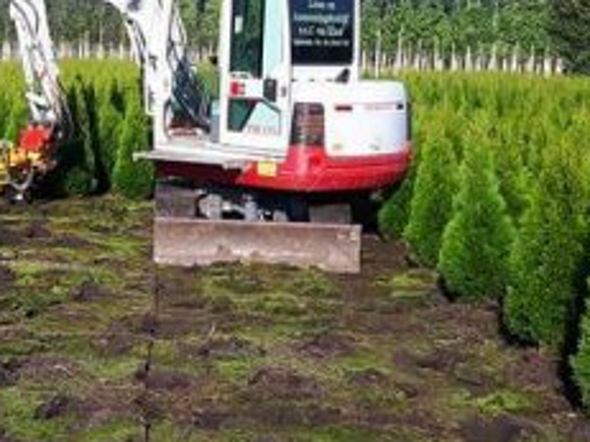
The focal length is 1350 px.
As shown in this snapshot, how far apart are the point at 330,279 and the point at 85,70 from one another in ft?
33.0

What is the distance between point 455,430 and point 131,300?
3669 millimetres

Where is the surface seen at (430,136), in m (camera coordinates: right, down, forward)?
(1.23, -0.78, 12.79)

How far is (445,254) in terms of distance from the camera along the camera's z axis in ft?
36.5

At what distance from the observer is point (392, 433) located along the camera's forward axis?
23.9ft

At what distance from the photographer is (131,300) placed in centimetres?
1043

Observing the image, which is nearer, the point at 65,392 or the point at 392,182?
the point at 65,392

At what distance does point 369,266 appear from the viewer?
12.7 metres

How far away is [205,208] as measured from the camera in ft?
43.3

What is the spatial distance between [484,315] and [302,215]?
103 inches

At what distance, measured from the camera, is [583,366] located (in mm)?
7728

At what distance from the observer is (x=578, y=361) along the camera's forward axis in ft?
25.5

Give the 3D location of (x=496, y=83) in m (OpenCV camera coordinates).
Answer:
(3.82, -2.66, 26.65)

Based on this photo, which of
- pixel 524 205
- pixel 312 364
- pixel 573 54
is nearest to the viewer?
pixel 312 364

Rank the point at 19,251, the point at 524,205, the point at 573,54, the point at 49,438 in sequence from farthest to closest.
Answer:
the point at 573,54
the point at 19,251
the point at 524,205
the point at 49,438

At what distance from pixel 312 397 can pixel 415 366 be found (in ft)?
4.10

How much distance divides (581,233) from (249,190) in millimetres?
4388

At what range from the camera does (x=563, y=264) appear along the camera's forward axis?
9.15m

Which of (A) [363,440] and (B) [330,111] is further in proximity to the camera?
(B) [330,111]

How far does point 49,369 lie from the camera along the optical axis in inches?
317

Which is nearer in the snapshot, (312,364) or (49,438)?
(49,438)

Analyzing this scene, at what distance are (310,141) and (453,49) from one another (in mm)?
52753

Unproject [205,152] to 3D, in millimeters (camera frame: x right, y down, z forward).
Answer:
(-817, -631, 12413)
